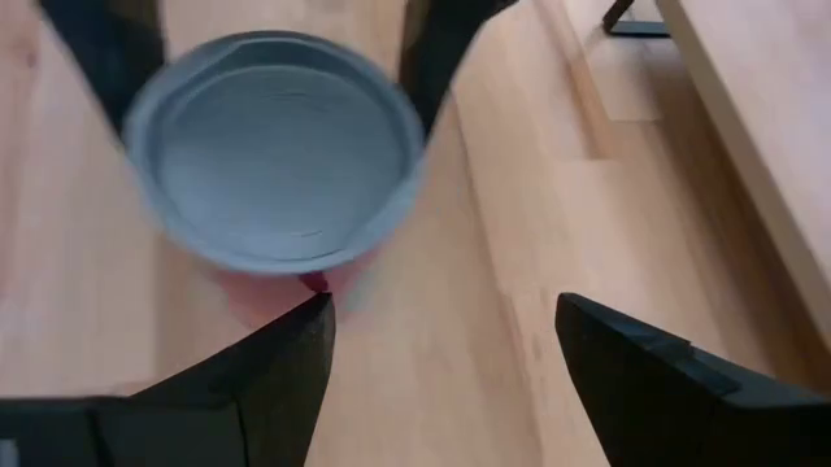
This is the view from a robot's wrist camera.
1. How far to go forward till I'm level with the pale wooden board at column 755, row 43?
about 5.9 inches
2. Does reaching the pale wooden board at column 755, row 43 mean moving the hand left or right?
right
